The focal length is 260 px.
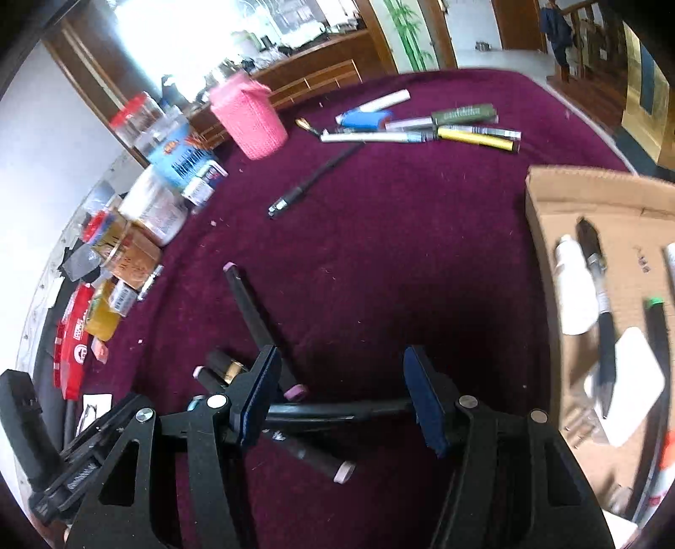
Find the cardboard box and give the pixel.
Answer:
[591,199]

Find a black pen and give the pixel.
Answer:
(603, 321)

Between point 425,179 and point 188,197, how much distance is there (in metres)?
0.346

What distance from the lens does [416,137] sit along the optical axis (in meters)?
0.240

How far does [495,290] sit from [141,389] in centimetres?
35.2

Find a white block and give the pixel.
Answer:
(629, 380)

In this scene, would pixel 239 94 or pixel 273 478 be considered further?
pixel 239 94

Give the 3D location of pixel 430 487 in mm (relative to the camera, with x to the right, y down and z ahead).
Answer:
(48, 106, 99)

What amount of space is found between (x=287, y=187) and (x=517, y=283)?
0.252 meters

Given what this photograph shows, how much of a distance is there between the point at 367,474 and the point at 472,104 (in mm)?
404

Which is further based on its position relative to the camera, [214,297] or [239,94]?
[239,94]

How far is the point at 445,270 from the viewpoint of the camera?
0.160m

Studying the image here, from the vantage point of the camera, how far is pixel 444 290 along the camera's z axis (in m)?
0.154

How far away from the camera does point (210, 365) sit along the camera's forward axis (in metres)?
0.176

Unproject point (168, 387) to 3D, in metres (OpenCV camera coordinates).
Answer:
(-0.167, 0.100, 0.201)

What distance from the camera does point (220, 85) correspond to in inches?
9.84

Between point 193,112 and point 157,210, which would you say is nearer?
point 157,210

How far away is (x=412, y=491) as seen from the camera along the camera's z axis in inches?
3.98

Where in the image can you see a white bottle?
(570,287)

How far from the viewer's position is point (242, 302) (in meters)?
0.196

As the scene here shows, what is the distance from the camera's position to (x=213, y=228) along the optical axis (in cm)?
30.7
